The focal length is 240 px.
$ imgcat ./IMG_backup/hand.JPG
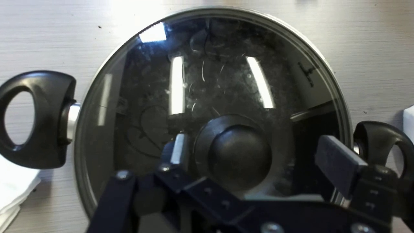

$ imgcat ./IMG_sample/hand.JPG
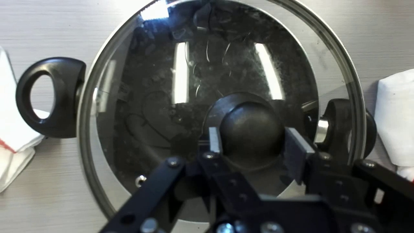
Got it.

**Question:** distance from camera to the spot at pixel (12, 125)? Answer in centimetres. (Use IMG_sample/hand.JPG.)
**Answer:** 29.7 centimetres

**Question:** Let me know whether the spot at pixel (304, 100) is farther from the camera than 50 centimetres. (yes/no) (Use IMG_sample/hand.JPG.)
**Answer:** No

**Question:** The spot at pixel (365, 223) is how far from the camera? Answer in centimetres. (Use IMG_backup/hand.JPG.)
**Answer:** 7.6 centimetres

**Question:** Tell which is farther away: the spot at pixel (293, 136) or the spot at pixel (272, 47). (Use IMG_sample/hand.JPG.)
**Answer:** The spot at pixel (272, 47)

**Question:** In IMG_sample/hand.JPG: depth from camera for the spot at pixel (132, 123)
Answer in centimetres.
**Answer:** 21.4 centimetres

